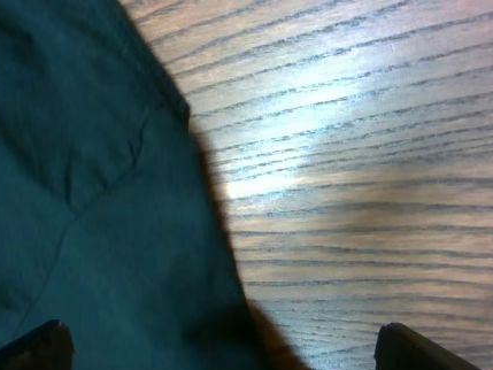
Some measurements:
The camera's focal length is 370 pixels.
[request] lateral offset of the black garment at (x=38, y=220) from the gripper fingers? No need to be exact.
[reply] 9 cm left.
[request] Please estimate how far the black garment at (x=38, y=220) lies ahead of the gripper tips along its pointing axis. No need to be exact.
[reply] 9 cm.
